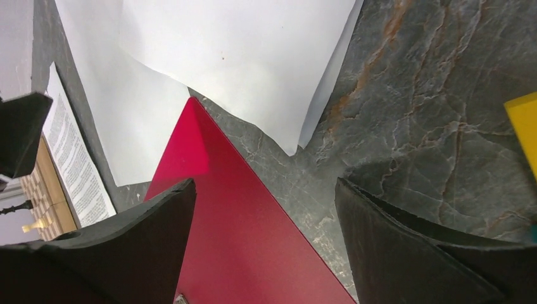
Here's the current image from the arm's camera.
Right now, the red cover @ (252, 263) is 0.097 metres from the gripper tips.
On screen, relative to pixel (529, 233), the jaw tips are higher.
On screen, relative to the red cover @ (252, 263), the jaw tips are higher.
